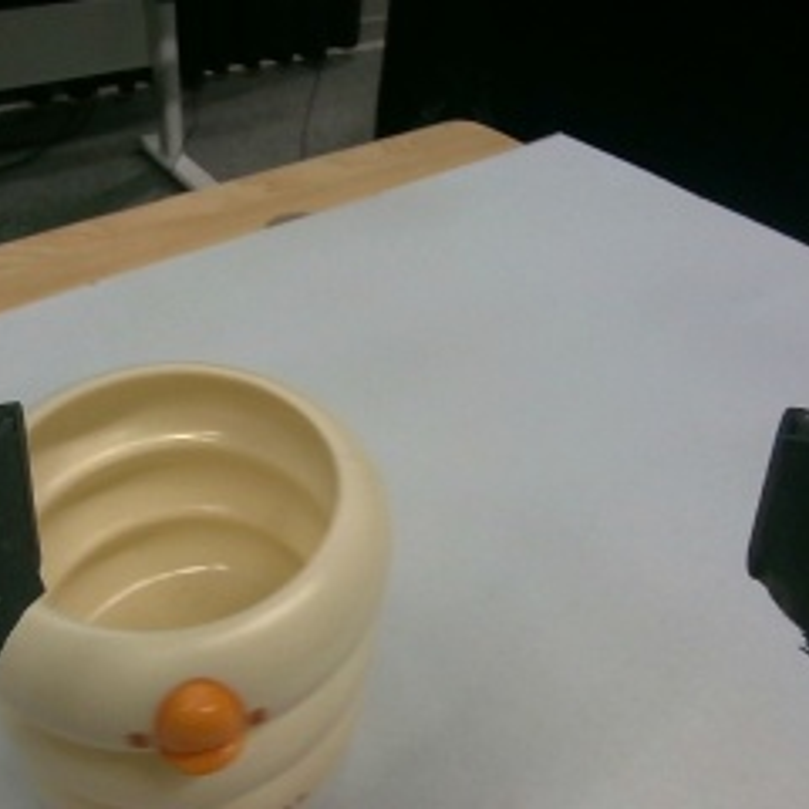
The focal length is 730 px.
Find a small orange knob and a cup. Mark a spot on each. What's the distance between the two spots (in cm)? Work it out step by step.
Small orange knob: pixel (200, 716), depth ~ 13.5 cm
Cup: pixel (183, 665), depth ~ 13.7 cm
Offset in the image plane ~ 0.9 cm
Depth offset = 13.7 - 13.5 = 0.2 cm
Straight-line distance = sqrt(offset in the image plane**2 + depth offset**2) = sqrt(0.9**2 + 0.2**2) = 0.9 cm
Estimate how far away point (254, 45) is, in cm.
231.3
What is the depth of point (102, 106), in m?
2.066
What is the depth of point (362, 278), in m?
0.411
